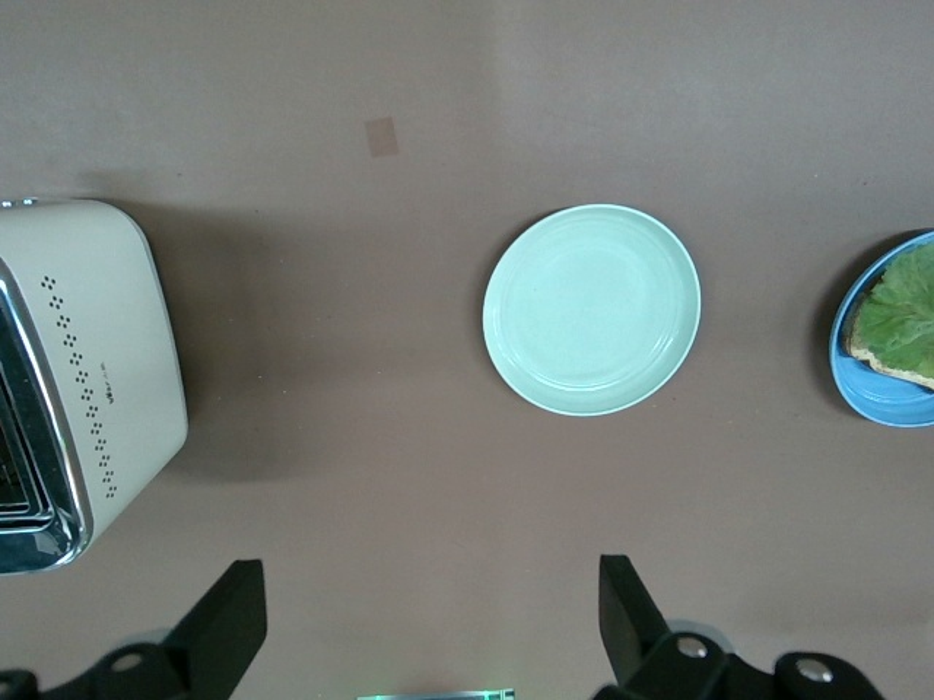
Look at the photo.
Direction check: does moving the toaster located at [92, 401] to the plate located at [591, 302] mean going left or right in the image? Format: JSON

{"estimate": "right"}

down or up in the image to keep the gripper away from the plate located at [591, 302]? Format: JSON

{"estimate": "down"}

